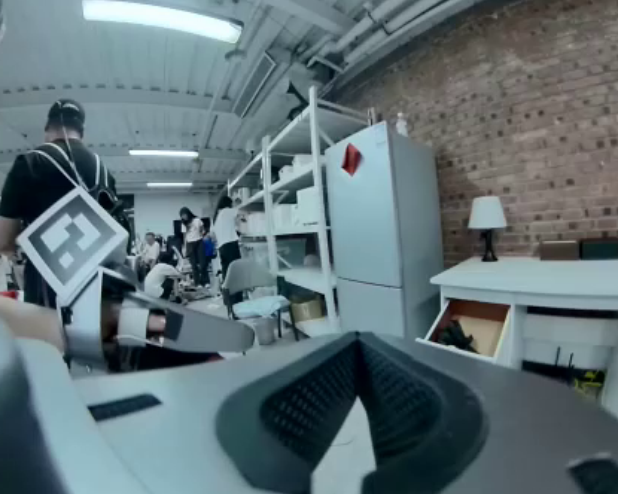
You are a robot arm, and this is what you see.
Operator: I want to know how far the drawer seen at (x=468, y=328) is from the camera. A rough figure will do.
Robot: 83cm
